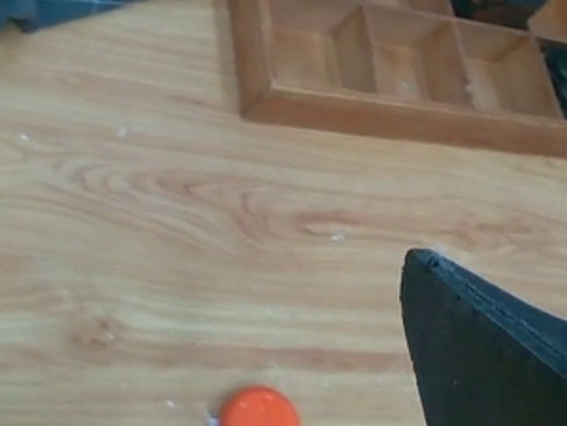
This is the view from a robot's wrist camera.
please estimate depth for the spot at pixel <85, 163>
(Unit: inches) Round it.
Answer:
18 inches.
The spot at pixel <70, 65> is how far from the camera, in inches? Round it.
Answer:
It's about 19 inches away.
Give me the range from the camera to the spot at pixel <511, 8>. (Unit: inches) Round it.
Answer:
I'd say 24 inches.
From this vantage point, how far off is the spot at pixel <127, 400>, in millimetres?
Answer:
The camera is 412 millimetres from the spot at pixel <127, 400>.
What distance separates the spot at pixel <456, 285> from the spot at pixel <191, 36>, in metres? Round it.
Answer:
roughly 0.44 metres
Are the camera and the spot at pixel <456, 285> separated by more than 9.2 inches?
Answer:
nope
